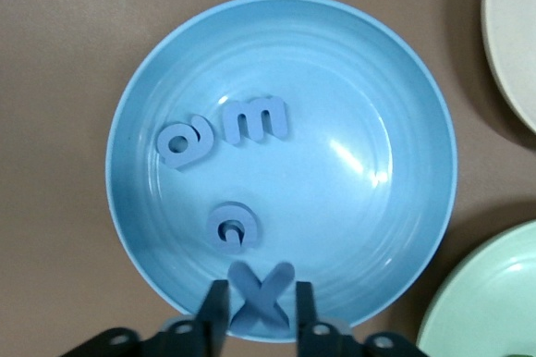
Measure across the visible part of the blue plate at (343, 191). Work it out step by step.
Actual size ≈ 19.4 cm
Opposite edges: (110, 209), (450, 122)
Size in the image = √((450 - 110)² + (209 - 122)²) = 351 px
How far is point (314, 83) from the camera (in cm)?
21.1
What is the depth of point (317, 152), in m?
0.22
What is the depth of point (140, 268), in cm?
19.9
